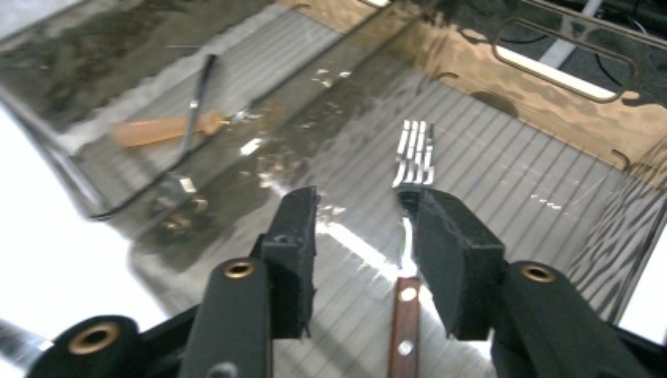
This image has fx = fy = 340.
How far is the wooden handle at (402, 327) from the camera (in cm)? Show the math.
Physical size ~ 1.3 cm
Edges: (391, 327), (417, 327)
Apparent size = 417 - 391 = 26 px
Depth = focal length * physical size / apparent size = 340 * 1.3 / 26 = 17.0 cm
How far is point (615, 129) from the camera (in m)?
0.220
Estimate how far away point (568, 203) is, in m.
0.213
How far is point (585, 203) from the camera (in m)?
0.212
